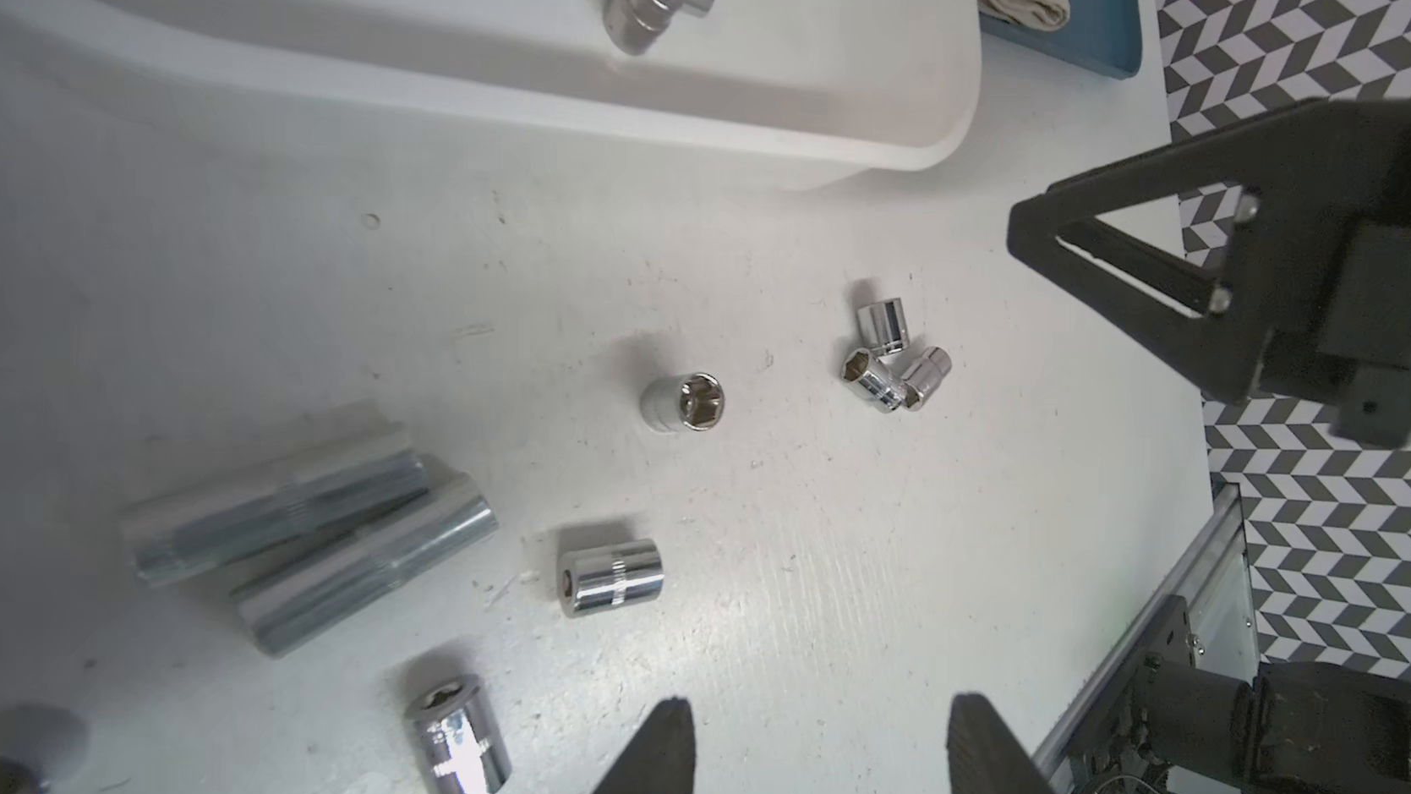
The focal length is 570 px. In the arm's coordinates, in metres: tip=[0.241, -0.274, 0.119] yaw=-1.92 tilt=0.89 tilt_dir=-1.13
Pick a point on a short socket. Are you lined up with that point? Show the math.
Short socket: at (610, 578)
Going straight down, the gripper lands at: (586, 598)
Offset right in the picture ≈ 0.007 m
Offset up in the picture ≈ 0.005 m
Picture right, in the arm's axes = (cos(yaw), sin(yaw)) = (cos(-1.92), sin(-1.92)) = (-0.342, -0.940)
Picture up, in the arm's axes = (-sin(yaw), cos(yaw)) = (0.940, -0.342)
Move = offset right * picture right + offset up * picture up = 0.007 * (-0.342, -0.940) + 0.005 * (0.940, -0.342) = (0.002, -0.008) m
Goal = tip + move = (0.241, -0.274) + (0.002, -0.008) = (0.243, -0.282) m
Length of the move = sqrt(0.002^2 + (-0.008)^2) = 0.008 m
Lined up (within 0.02 m)? 0.008 < 0.02, so yes
